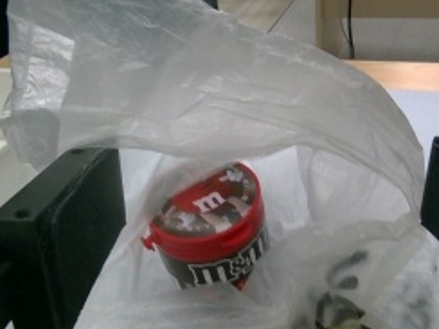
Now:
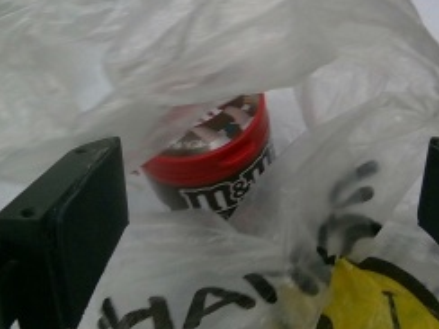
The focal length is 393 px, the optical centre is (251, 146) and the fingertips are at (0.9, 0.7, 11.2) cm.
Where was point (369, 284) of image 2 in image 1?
out of view
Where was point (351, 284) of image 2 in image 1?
out of view
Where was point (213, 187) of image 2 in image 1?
[216, 263]
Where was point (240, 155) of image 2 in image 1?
[239, 237]
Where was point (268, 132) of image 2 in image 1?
[263, 219]
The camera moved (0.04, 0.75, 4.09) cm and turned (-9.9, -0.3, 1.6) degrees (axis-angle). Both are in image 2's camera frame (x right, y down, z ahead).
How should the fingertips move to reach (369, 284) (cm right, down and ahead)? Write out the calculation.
Match in image 1: out of view, so can't triangulate
Depth ~ 13.6 cm
Right of the camera = (x - centre x) * depth / focal length = (369 - 251) * 13.6 / 393 = 4.1 cm
Down from the camera = (y - centre y) * depth / focal length = (284 - 146) * 13.6 / 393 = 4.8 cm
From the fingertips = (right, down, depth) - fingertips = (4.1, 4.8, 13.6) - (0.9, 0.7, 11.2) = (3.2, 4.1, 2.4) cm
Would the fingertips close on that exact spot? no
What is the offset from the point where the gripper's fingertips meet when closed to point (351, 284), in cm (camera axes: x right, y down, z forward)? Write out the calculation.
Match in image 1: out of view, so can't triangulate
Depth ~ 13.6 cm
Right of the camera = (x - centre x) * depth / focal length = (351 - 251) * 13.6 / 393 = 3.5 cm
Down from the camera = (y - centre y) * depth / focal length = (284 - 146) * 13.6 / 393 = 4.8 cm
From the fingertips = (right, down, depth) - fingertips = (3.5, 4.8, 13.6) - (0.9, 0.7, 11.2) = (2.6, 4.1, 2.4) cm
Would the fingertips close on that exact spot? no
